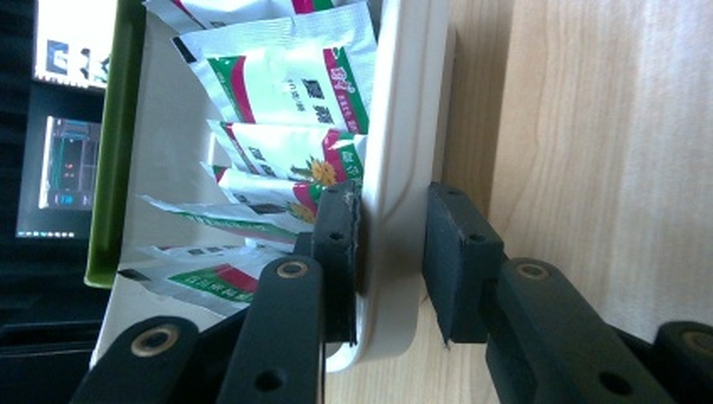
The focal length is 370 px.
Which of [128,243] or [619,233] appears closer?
[619,233]

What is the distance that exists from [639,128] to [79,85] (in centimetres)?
218.2

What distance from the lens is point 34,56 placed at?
162.6 centimetres

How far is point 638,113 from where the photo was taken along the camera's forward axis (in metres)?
0.09

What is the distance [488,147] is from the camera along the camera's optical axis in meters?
0.13

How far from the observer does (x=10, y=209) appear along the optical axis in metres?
1.70

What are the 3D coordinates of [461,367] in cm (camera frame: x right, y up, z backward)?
(3.9, -6.1, -13.5)

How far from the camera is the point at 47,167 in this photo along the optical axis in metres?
1.72

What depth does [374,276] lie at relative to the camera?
3.78 inches

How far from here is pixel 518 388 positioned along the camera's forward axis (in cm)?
6.3

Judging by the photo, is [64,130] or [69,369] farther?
[64,130]

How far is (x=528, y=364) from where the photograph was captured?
59mm

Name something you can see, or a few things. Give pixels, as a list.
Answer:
- sachets (286, 93)

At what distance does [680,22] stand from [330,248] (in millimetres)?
96

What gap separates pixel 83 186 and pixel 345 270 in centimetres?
217.7

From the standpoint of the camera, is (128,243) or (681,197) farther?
(128,243)

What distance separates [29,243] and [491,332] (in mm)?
2312

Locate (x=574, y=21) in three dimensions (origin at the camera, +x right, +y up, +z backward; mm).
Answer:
(65, 54, -108)
